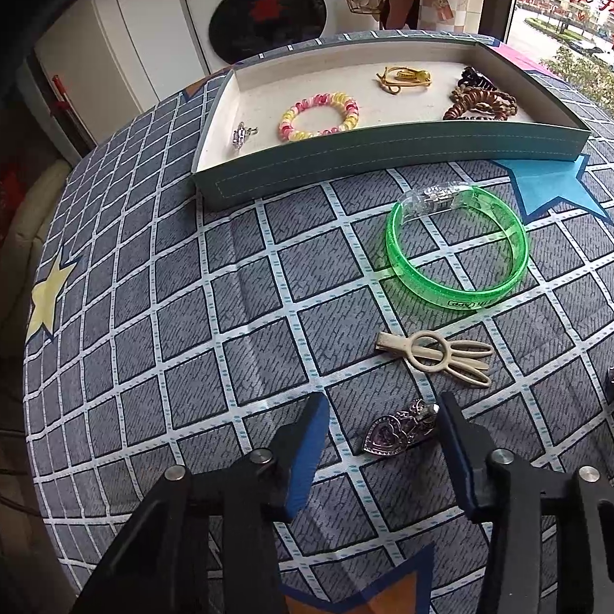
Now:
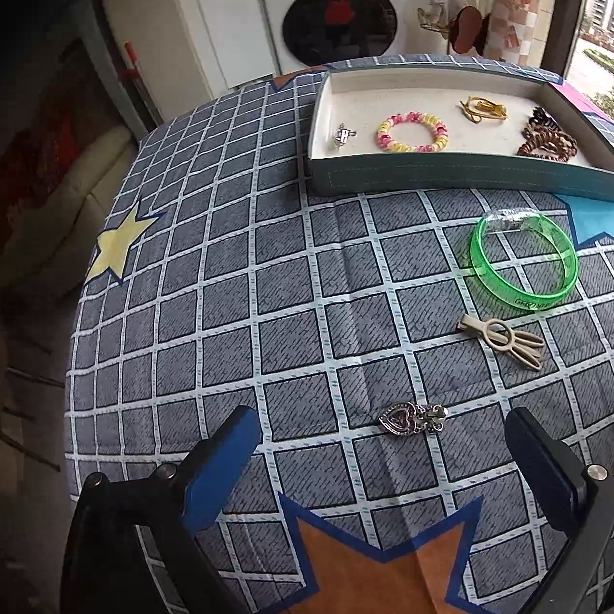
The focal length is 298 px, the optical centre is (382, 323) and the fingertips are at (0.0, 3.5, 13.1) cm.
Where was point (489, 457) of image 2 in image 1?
[435, 500]
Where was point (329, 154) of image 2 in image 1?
[228, 159]
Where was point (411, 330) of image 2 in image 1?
[319, 360]
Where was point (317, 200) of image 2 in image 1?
[213, 217]
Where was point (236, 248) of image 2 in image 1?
[139, 287]
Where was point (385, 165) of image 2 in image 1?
[281, 160]
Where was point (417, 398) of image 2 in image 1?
[336, 442]
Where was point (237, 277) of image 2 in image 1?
[141, 321]
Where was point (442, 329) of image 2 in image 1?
[357, 353]
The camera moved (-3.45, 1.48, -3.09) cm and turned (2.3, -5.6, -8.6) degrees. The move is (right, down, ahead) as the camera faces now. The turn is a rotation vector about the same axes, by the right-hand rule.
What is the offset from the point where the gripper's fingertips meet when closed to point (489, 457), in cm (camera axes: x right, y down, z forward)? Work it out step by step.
In image 1: (435, 500)
Lens distortion: too large to triangulate
Depth ~ 13.8 cm
Right of the camera ~ 5.7 cm
Down from the camera ~ 7.1 cm
From the fingertips = (right, down, depth) - fingertips = (5.7, 7.1, 13.8) - (0.0, 3.5, 13.1) = (5.7, 3.6, 0.7) cm
Between the fingers? no
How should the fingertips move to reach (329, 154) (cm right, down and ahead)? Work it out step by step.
In image 1: (228, 159)
Lens distortion: too large to triangulate
Depth ~ 22.7 cm
Right of the camera ~ -4.6 cm
Down from the camera ~ -14.7 cm
From the fingertips = (right, down, depth) - fingertips = (-4.6, -14.7, 22.7) - (0.0, 3.5, 13.1) = (-4.6, -18.2, 9.6) cm
Between the fingers? no
